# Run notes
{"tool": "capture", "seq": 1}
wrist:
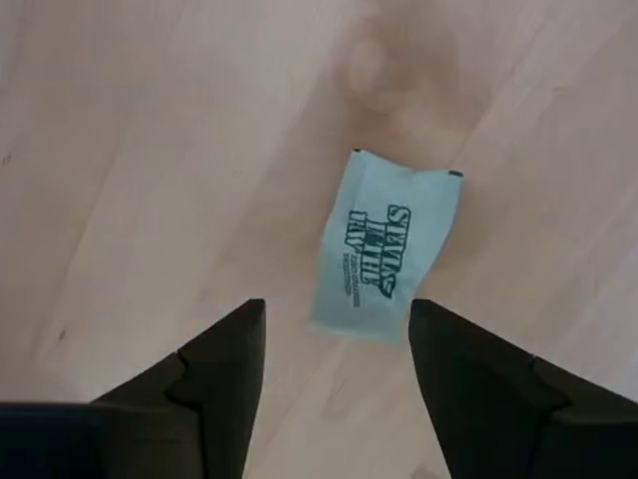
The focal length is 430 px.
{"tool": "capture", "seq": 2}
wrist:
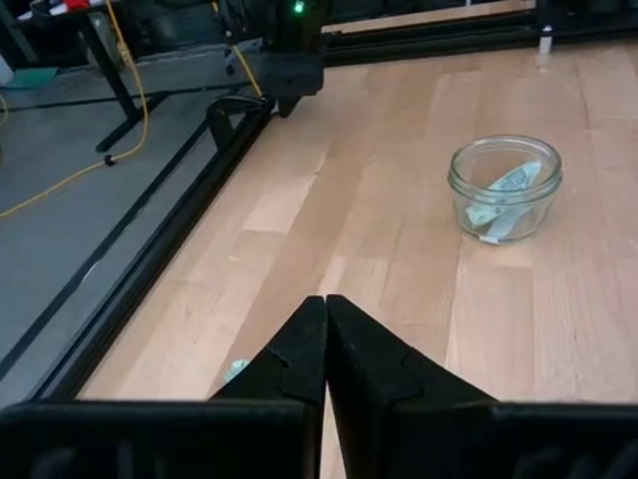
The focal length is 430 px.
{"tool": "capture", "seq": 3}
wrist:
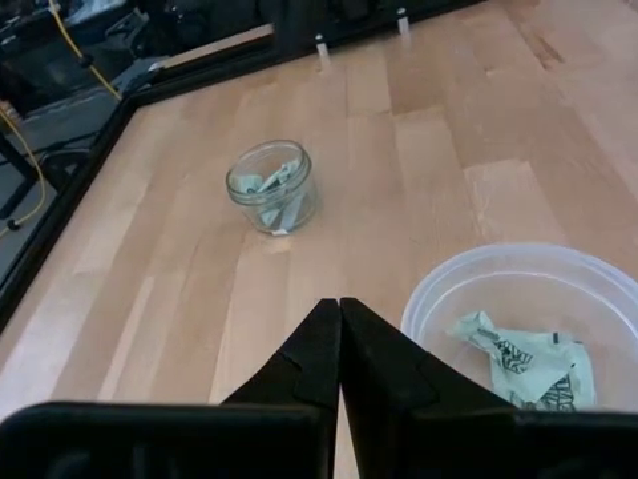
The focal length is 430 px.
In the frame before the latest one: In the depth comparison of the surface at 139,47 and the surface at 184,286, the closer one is the surface at 184,286.
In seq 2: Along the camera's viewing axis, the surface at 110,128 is 296 cm out.
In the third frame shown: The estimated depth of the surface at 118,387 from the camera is 30 cm.
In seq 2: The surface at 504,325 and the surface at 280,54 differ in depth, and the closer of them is the surface at 504,325.
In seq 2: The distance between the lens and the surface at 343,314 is 9 cm.
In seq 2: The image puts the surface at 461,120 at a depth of 45 cm.
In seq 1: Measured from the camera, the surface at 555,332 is 14 cm away.
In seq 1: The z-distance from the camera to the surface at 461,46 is 13 cm.
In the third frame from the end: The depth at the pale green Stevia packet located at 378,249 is 13 cm.
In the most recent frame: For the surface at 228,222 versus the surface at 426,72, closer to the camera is the surface at 228,222.
